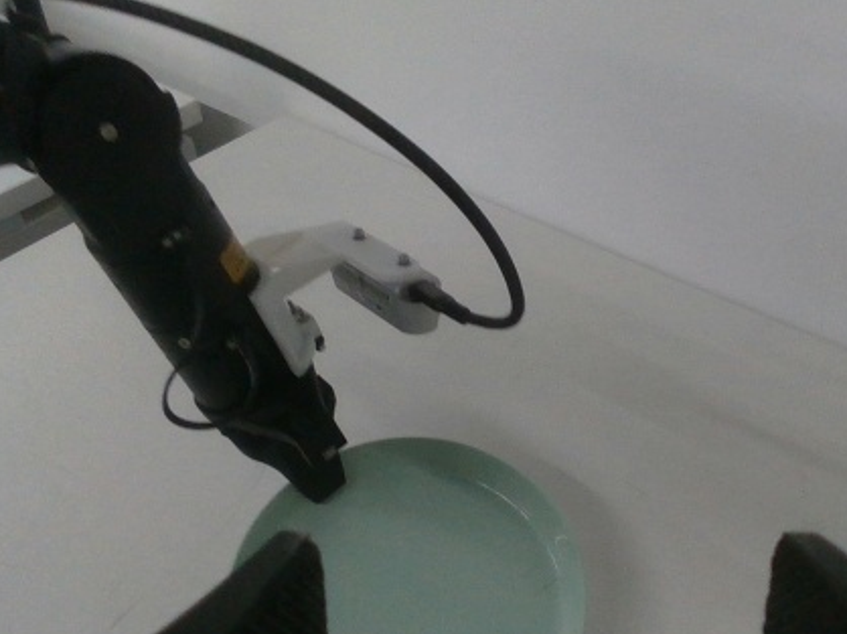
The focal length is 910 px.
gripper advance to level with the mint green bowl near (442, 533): 0.374 metres
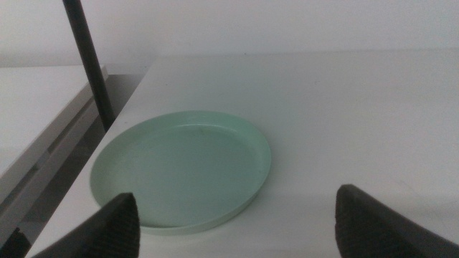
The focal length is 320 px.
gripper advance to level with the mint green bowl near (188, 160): 0.230 metres
